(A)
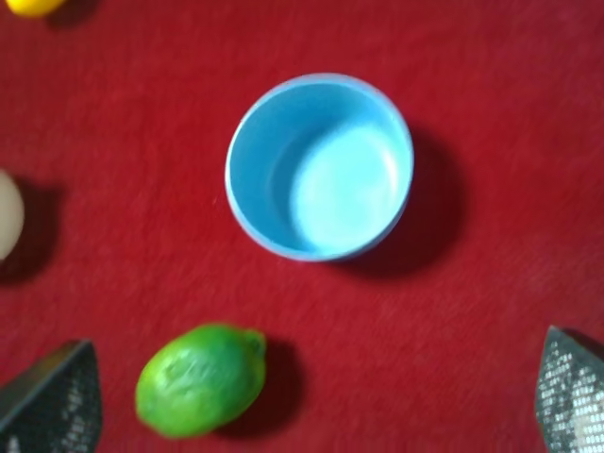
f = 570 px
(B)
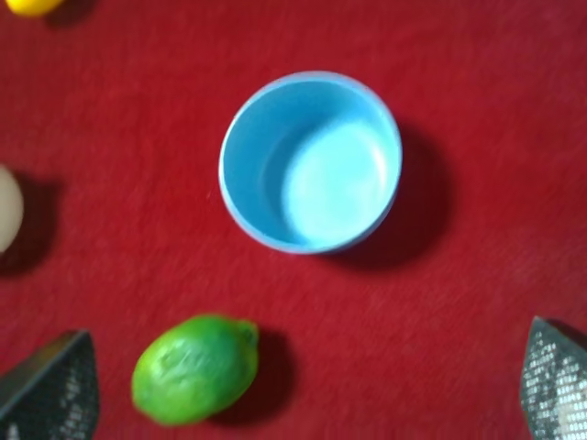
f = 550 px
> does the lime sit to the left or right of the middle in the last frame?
left
